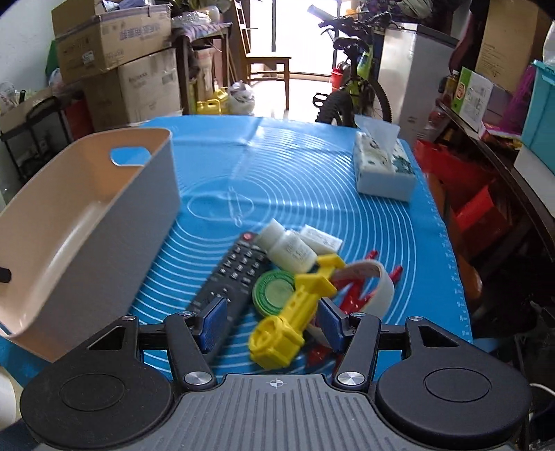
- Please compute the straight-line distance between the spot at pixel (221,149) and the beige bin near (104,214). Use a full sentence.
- The vector from the spot at pixel (221,149) to the beige bin near (104,214) has a length of 13.5 inches.
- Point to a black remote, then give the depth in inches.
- (232,273), 10.3 inches
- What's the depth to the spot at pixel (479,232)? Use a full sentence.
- The photo places the spot at pixel (479,232) at a depth of 25.8 inches.
